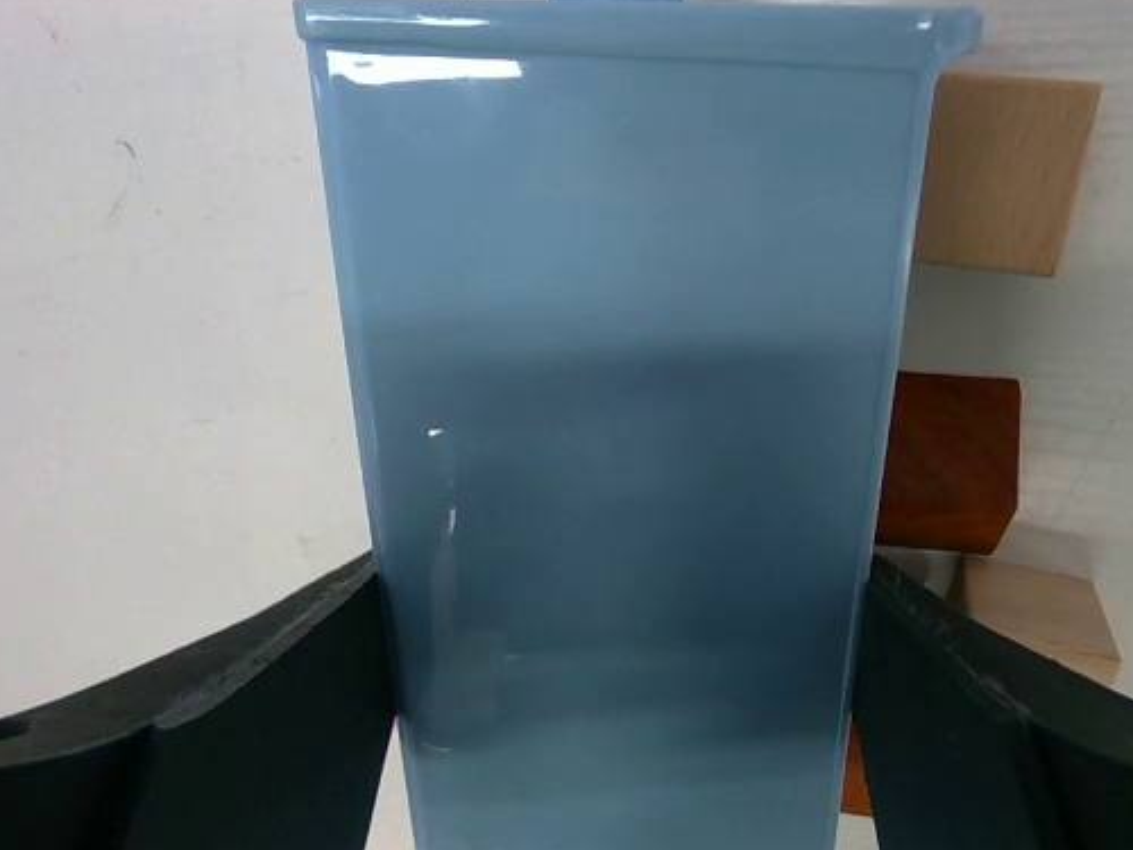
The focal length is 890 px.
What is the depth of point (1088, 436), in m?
0.181
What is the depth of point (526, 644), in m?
0.129
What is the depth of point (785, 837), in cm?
14.4
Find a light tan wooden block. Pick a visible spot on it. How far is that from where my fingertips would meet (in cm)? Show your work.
Where the fingertips would meet: pixel (628, 571), depth ≈ 14.9 cm
Light tan wooden block: pixel (1011, 137), depth ≈ 14.5 cm
Ahead = object depth − fingertip depth = 14.5 − 14.9 = -0.4 cm
Right of the fingertips ≈ 6.3 cm
Down from the fingertips ≈ -7.2 cm
Distance = √(ahead² + right² + down²) = √((-0.4)² + 6.3² + (-7.2)²) = 9.6 cm
